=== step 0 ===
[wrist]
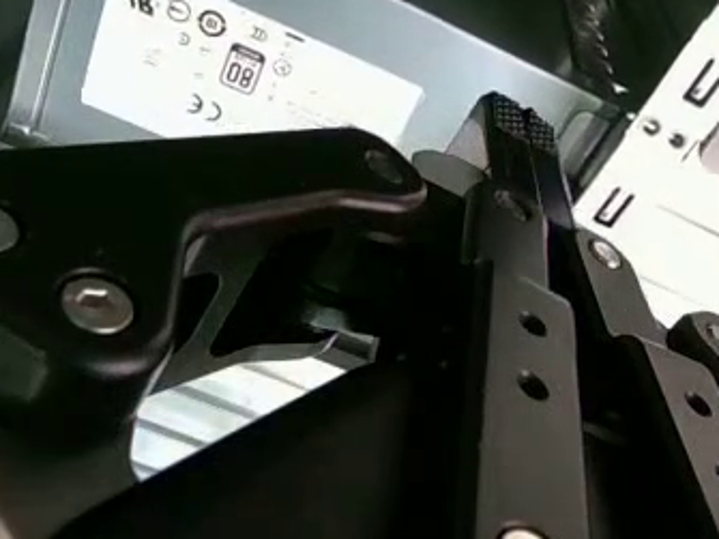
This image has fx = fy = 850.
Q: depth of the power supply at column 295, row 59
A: The depth is 8.1 in.
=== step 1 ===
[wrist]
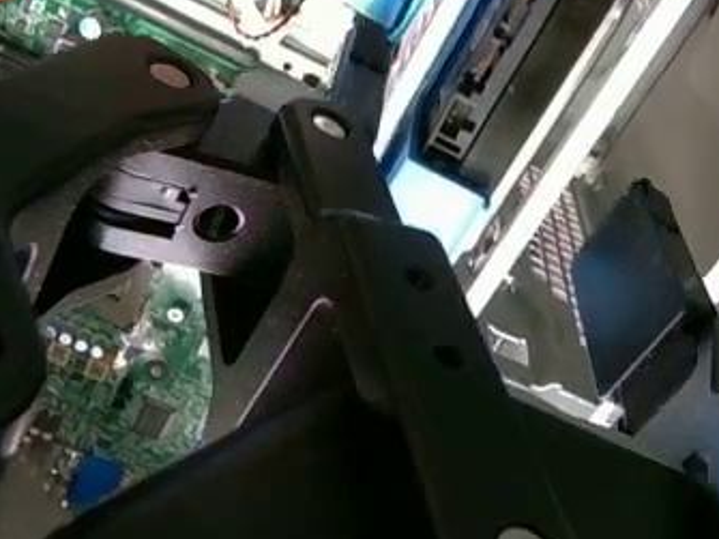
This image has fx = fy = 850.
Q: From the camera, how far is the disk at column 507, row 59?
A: 6.8 in, roughly.
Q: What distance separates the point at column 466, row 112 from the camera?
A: About 7.1 in.
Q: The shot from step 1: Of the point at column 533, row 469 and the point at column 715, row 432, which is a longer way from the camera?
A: The point at column 715, row 432 is the more distant one.
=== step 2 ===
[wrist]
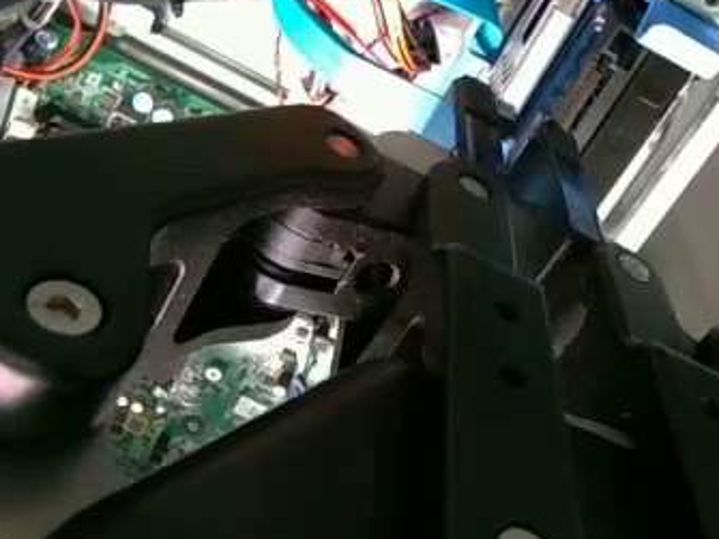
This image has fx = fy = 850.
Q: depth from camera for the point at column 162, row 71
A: That's 13.1 in.
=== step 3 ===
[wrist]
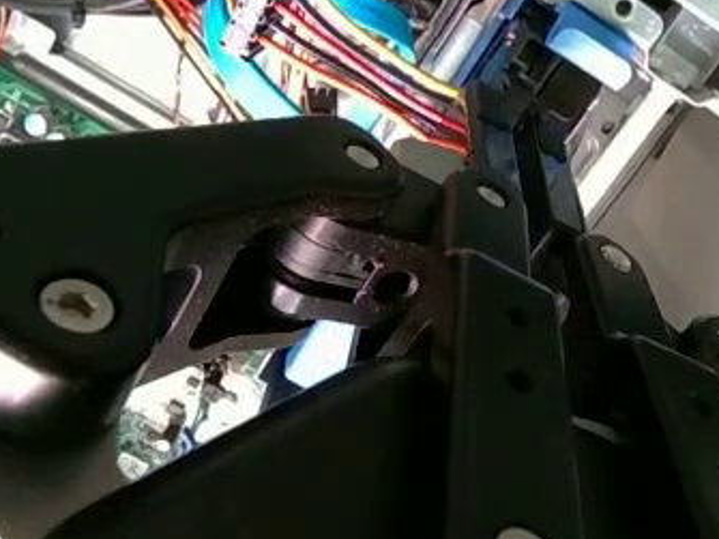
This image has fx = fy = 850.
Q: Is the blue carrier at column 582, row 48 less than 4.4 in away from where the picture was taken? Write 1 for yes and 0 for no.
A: 0
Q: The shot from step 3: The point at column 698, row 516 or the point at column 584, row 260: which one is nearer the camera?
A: Should be the point at column 698, row 516.
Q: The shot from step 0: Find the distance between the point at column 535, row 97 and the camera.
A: I'd say 8.0 in.
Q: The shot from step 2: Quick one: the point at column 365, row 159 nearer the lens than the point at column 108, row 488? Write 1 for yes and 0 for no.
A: 0
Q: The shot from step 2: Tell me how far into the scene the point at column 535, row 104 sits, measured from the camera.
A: Roughly 7.0 in from the viewpoint.
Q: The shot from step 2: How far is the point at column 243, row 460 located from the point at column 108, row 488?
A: Just about 0.4 in.
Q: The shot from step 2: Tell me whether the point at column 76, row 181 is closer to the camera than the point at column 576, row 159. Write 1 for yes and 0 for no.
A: 1
